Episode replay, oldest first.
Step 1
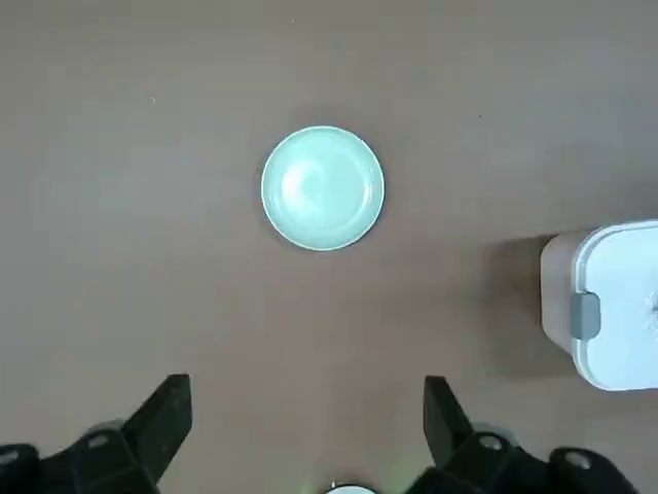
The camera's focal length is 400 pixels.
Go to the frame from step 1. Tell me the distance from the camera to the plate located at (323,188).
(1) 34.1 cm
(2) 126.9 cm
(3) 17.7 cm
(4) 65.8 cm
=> (4) 65.8 cm
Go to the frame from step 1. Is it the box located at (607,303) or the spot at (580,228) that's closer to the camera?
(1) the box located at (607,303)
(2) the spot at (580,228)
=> (1) the box located at (607,303)
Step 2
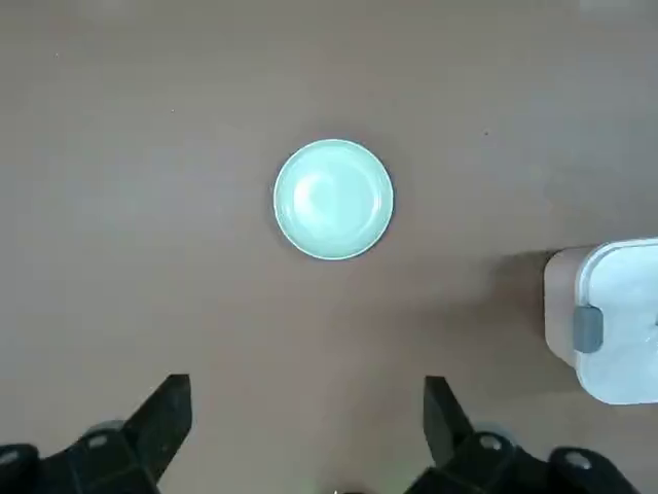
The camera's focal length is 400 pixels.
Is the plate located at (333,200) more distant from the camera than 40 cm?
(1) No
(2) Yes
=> (2) Yes
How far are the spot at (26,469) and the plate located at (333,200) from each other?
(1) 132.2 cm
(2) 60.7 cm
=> (2) 60.7 cm
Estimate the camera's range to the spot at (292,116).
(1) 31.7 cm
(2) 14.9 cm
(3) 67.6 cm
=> (3) 67.6 cm
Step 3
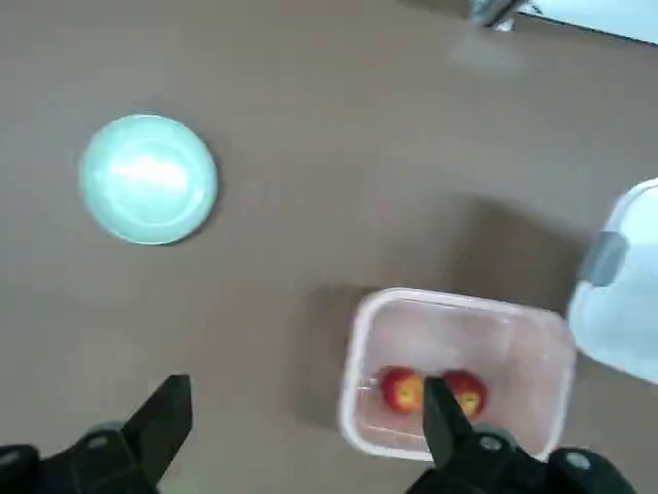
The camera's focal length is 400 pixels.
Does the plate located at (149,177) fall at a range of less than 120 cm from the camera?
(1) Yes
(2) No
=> (1) Yes
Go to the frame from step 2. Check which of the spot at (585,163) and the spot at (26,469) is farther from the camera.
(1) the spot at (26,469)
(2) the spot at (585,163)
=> (2) the spot at (585,163)
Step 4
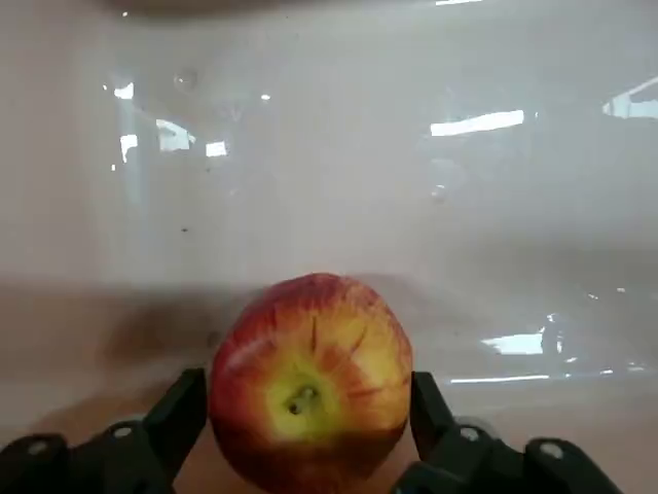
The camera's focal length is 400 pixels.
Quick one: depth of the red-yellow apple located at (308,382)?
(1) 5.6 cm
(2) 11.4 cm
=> (2) 11.4 cm
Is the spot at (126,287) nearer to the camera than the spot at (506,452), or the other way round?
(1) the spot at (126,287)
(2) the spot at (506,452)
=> (2) the spot at (506,452)
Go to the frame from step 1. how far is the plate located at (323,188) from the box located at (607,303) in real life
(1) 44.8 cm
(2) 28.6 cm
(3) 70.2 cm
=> (1) 44.8 cm
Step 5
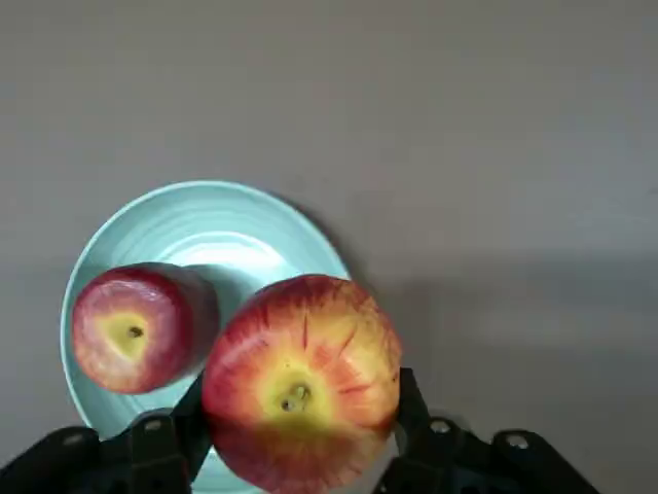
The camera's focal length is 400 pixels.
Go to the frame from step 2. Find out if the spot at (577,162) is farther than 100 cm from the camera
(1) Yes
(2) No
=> (2) No
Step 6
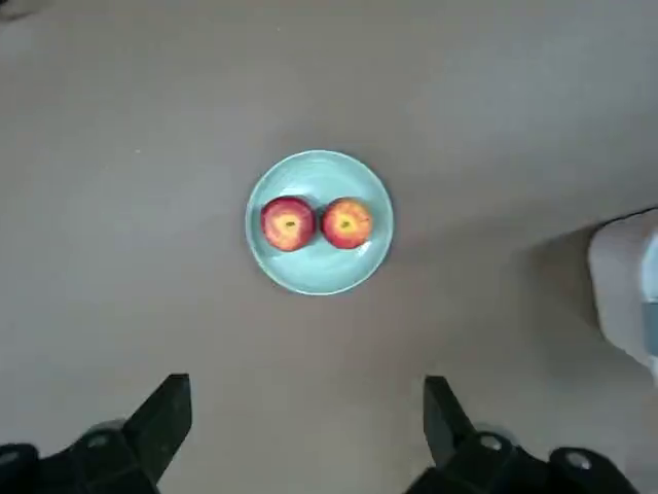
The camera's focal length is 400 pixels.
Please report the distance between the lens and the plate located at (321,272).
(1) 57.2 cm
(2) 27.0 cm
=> (1) 57.2 cm
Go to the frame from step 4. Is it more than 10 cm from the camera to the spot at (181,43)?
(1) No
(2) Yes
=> (2) Yes
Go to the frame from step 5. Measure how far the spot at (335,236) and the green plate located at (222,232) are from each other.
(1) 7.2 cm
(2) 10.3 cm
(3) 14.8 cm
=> (1) 7.2 cm
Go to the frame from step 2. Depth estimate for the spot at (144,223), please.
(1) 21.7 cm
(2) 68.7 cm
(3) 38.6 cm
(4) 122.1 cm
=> (2) 68.7 cm
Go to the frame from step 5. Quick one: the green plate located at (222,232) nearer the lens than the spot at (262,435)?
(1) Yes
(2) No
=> (2) No
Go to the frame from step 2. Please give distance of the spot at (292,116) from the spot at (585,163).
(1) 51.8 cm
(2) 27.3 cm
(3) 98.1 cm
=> (1) 51.8 cm
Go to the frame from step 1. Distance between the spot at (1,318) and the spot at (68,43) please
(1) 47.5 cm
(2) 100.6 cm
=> (1) 47.5 cm
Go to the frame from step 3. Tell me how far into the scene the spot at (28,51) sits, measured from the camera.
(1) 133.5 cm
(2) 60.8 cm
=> (2) 60.8 cm
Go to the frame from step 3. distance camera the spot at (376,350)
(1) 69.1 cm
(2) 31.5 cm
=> (1) 69.1 cm
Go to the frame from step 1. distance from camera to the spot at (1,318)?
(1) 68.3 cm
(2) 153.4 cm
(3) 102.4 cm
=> (1) 68.3 cm
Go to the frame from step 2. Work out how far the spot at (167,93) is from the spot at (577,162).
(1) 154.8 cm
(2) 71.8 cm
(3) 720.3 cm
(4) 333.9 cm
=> (2) 71.8 cm
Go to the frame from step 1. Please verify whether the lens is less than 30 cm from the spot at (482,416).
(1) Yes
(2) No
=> (2) No
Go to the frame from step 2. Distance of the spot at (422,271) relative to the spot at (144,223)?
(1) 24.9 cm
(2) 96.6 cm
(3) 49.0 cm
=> (3) 49.0 cm
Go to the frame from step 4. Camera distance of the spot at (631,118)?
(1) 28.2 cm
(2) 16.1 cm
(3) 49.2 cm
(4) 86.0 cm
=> (2) 16.1 cm
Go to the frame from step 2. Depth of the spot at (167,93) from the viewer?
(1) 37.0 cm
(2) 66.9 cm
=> (2) 66.9 cm
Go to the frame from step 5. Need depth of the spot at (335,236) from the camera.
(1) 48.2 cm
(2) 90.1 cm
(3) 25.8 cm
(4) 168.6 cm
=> (3) 25.8 cm
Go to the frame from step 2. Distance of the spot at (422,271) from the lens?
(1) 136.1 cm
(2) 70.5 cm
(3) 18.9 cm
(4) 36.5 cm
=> (2) 70.5 cm
